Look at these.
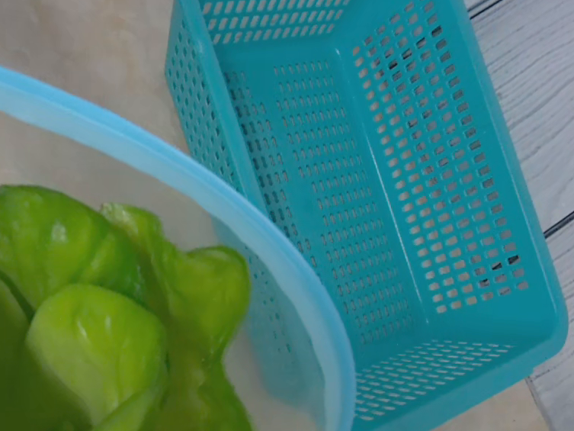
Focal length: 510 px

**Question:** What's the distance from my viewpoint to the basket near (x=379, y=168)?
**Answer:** 52.9 cm

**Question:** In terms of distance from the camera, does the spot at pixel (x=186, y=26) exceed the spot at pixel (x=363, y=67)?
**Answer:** no

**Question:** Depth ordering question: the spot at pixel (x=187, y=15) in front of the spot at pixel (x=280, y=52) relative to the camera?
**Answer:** yes

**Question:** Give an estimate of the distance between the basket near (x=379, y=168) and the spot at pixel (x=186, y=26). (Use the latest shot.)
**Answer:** 24.5 cm

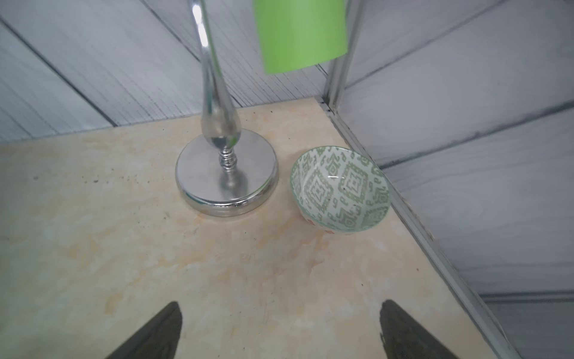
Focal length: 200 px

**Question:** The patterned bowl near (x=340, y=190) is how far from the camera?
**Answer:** 24.8 cm

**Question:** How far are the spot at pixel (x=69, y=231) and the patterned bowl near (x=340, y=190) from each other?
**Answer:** 31.2 cm

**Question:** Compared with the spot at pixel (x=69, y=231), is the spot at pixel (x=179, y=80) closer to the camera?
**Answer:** no

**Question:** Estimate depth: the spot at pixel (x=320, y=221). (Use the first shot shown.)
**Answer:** 47.7 cm

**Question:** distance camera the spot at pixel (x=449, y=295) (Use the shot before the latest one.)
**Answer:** 49.4 cm

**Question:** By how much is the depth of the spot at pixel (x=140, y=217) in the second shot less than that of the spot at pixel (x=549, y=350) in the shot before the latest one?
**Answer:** 19.1 cm

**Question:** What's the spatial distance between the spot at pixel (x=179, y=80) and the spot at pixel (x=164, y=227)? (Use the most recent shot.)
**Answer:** 22.7 cm

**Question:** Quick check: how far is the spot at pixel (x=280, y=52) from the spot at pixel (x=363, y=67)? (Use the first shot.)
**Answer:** 7.9 cm

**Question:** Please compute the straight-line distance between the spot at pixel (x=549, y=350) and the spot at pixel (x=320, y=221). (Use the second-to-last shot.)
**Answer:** 19.5 cm

